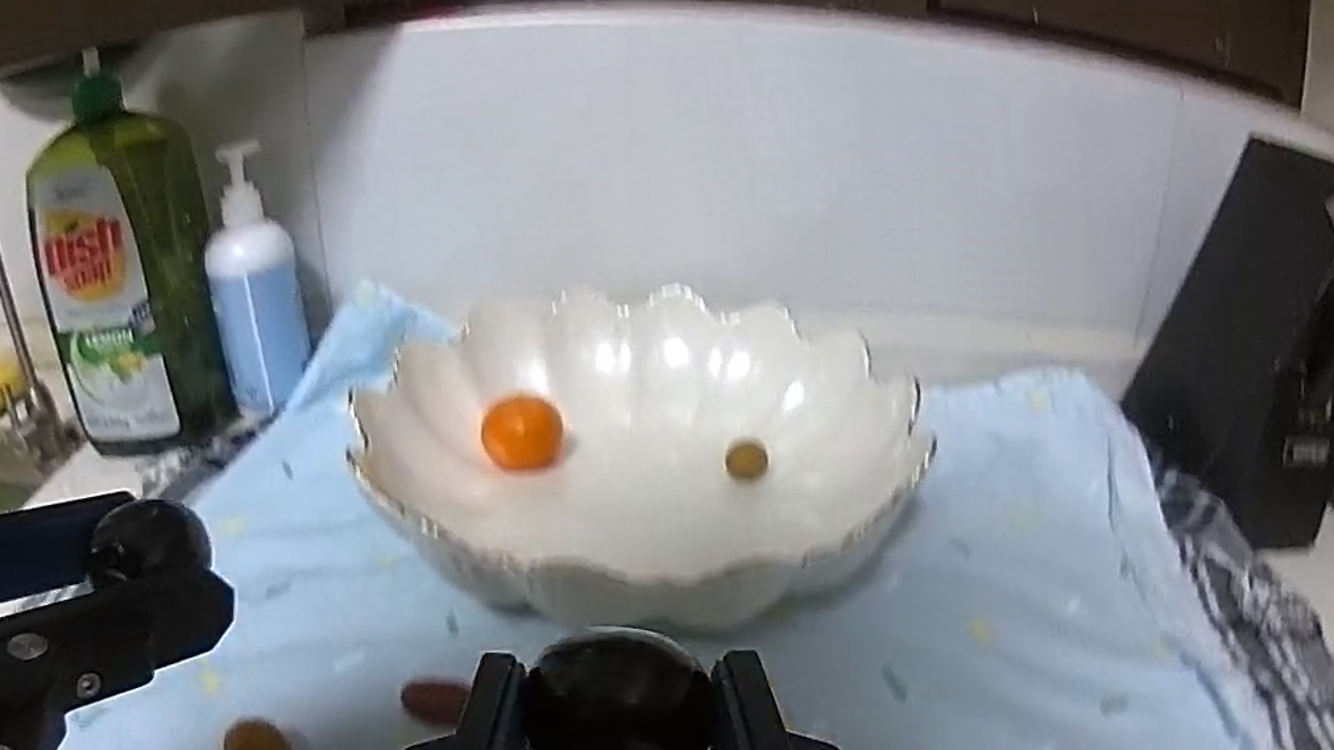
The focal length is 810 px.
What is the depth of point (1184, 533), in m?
0.392
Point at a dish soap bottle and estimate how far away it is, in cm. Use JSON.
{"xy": [120, 288], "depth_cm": 42.1}
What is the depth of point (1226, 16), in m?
0.433
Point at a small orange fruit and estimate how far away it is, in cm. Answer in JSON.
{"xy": [522, 432], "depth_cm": 43.5}
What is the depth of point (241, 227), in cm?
45.7
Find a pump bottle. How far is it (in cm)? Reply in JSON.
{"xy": [259, 314], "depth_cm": 47.1}
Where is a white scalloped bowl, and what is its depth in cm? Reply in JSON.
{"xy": [647, 551], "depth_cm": 38.9}
